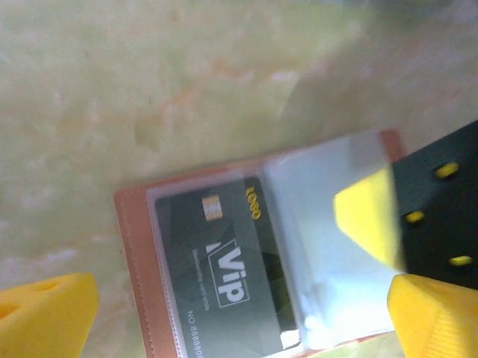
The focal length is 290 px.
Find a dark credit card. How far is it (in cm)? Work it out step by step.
Pixel: (231, 294)
Opposite edges: (172, 286), (280, 261)
Span in pixels = √((280 − 172)² + (286 − 261)²) = 111 px
Real span ≈ 5.4 cm
Depth = focal length × real span / span in pixels = 290 × 5.4 / 111 = 14.1 cm
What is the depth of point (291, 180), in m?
0.154
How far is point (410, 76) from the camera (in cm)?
18.2
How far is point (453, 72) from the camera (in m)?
0.186
